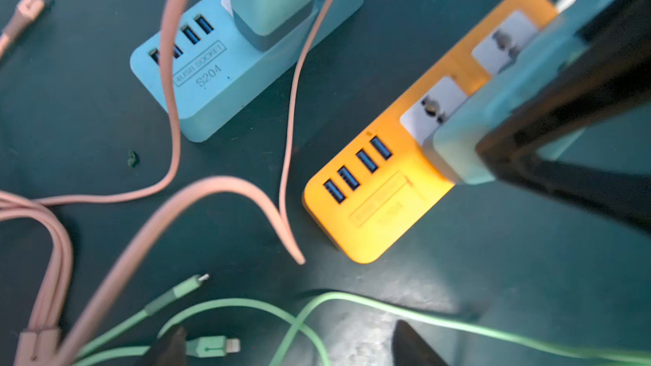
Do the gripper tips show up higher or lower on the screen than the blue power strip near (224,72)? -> Lower.
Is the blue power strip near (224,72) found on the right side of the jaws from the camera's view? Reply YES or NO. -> NO.
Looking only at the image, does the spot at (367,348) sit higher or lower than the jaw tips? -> Lower.
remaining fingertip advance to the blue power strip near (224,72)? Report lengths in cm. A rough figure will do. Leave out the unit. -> 9
